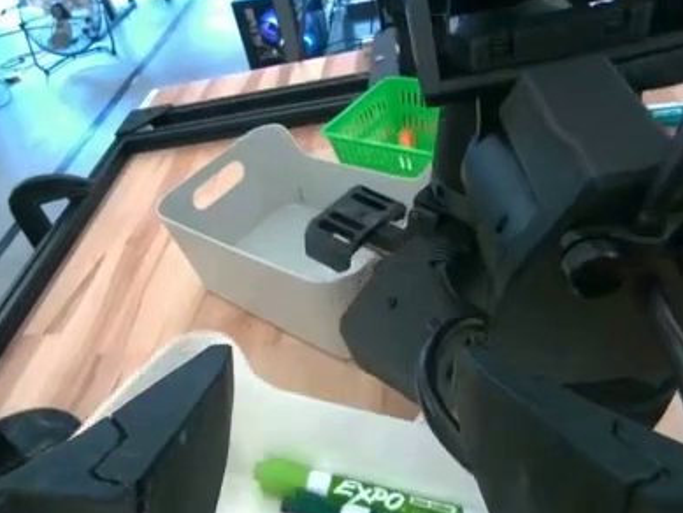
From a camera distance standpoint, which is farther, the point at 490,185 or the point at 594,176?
the point at 490,185

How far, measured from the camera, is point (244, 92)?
0.747 m

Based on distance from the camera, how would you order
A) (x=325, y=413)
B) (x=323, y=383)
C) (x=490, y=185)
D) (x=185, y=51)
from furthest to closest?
(x=185, y=51)
(x=323, y=383)
(x=325, y=413)
(x=490, y=185)

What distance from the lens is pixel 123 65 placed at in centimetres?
369.1

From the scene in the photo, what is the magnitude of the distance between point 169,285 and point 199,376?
0.414 metres

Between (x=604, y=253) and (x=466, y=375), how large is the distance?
5.7cm

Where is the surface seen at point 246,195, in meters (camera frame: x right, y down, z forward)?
(-0.084, -0.053, 0.496)

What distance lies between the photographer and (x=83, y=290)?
0.503 m

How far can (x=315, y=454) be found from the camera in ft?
1.003

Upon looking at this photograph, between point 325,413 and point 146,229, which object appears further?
point 146,229

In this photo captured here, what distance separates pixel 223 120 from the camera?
2.226 ft

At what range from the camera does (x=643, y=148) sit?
0.135 meters

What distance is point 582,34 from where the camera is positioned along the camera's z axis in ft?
0.548

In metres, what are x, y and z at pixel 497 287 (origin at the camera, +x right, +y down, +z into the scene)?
(0.041, 0.008, 0.154)

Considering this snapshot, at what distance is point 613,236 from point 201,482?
0.109m

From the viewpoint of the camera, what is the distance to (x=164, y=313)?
457 millimetres

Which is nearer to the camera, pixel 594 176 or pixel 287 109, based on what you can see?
pixel 594 176

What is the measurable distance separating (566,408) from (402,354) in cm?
13.3

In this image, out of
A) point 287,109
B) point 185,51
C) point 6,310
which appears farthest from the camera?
point 185,51

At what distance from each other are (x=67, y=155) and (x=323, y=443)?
294.7 centimetres

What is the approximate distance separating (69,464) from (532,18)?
165 millimetres

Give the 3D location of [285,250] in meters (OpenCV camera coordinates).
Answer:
(-0.048, -0.005, 0.479)

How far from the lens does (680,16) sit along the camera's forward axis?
0.165 meters
